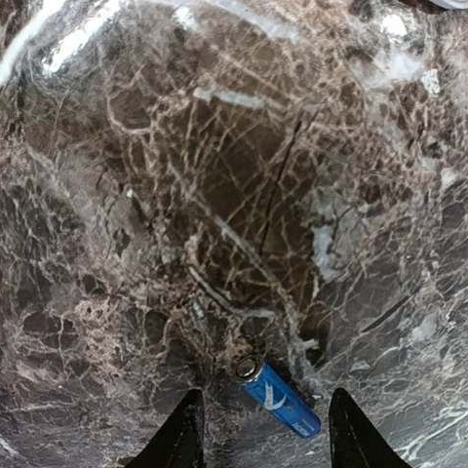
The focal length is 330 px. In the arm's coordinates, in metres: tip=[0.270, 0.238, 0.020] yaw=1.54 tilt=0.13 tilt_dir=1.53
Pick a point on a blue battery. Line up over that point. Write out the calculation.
Blue battery: at (277, 400)
Spot straight below the gripper: (267, 404)
Gap right in the image ≈ 0.003 m
Gap up in the image ≈ 0.005 m
Image right, in the arm's axes = (cos(yaw), sin(yaw)) = (cos(1.54), sin(1.54)) = (0.031, 1.000)
Image up, in the arm's axes = (-sin(yaw), cos(yaw)) = (-1.000, 0.031)
Move = gap right × image right + gap up × image up = 0.003 × (0.031, 1.000) + 0.005 × (-1.000, 0.031) = (-0.005, 0.003) m
New position = tip + move = (0.270, 0.238) + (-0.005, 0.003) = (0.265, 0.241) m
Length of the move = √((-0.005)² + 0.003²) = 0.006 m
Lined up before the move (within 0.02 m)? 0.006 < 0.02, so yes
